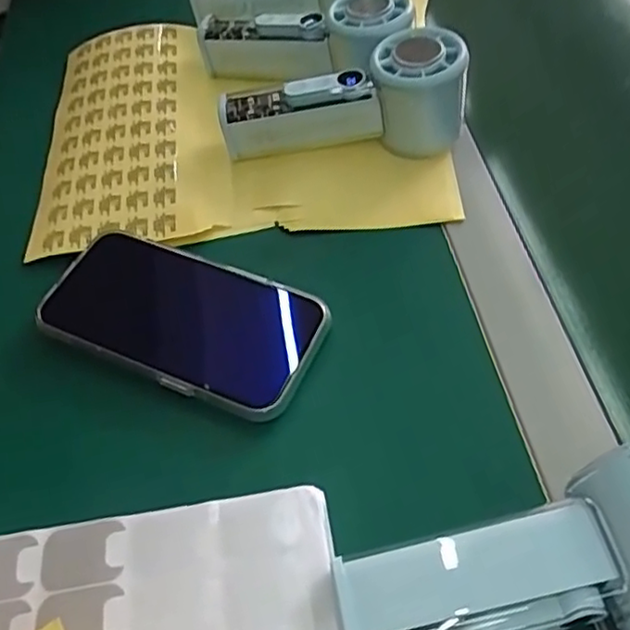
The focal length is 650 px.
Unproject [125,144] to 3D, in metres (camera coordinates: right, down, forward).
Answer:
(-0.126, -0.113, 0.430)

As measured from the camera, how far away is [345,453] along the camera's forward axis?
0.357m

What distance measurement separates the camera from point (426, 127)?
1.350ft

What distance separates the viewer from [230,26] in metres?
0.471

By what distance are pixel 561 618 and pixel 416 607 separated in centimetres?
5.1

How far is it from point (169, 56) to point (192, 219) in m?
0.174

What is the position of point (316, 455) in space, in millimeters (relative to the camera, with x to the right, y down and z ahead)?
(1, 75, 346)

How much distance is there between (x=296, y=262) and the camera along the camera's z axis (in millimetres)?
372

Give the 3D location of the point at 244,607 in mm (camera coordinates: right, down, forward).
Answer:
(-28, 116, 256)

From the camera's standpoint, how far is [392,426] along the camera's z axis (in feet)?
1.252

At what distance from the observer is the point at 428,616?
23.5 centimetres

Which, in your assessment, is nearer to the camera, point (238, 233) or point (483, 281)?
point (238, 233)

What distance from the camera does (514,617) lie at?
0.233 metres

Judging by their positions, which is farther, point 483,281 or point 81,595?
point 483,281

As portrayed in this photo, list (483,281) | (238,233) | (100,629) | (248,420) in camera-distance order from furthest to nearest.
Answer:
1. (483,281)
2. (238,233)
3. (248,420)
4. (100,629)

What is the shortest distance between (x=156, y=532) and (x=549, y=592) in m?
0.158

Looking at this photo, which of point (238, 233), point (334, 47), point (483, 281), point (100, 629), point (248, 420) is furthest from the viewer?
point (483, 281)

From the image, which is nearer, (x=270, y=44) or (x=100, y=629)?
(x=100, y=629)

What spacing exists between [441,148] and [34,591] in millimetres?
336

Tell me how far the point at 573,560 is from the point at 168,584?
157 mm

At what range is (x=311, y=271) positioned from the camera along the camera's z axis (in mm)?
369

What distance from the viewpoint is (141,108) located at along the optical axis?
452 millimetres

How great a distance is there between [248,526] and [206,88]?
32.2cm
